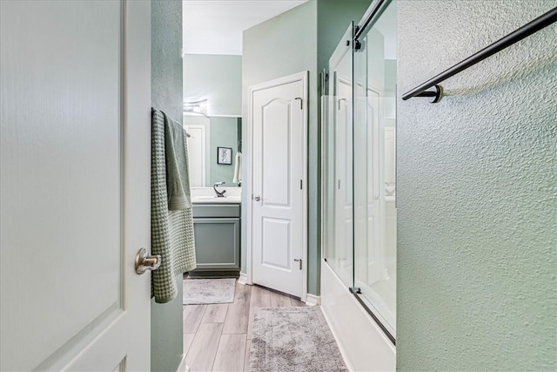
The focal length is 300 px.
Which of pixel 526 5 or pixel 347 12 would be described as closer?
pixel 526 5

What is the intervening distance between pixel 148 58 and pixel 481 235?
0.94 metres

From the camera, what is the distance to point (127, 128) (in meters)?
0.71

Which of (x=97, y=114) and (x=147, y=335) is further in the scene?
(x=147, y=335)

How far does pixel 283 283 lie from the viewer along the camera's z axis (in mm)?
2834

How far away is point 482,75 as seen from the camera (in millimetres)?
640

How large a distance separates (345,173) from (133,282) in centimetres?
171

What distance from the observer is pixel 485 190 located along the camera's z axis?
0.63 m

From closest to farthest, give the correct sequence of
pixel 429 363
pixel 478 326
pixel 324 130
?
pixel 478 326
pixel 429 363
pixel 324 130

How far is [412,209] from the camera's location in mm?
919

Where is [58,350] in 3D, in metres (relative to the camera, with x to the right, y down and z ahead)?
(-0.35, 0.26, 0.48)

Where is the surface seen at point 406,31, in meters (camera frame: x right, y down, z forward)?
(0.42, -0.50, 0.98)

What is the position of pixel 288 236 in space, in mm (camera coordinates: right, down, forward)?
(93, 470, 2809)

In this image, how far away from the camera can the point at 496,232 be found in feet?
1.96

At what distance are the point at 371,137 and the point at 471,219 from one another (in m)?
1.32

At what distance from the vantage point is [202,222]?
3.28 metres

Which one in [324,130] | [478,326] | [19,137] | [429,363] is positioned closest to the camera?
[19,137]

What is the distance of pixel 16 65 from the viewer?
15.4 inches

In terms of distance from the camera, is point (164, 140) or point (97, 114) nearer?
point (97, 114)

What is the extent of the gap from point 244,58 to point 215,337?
2.60 metres

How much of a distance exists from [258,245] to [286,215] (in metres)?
0.49

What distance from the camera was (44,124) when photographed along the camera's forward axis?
443 mm

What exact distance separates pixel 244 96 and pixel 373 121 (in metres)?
1.66
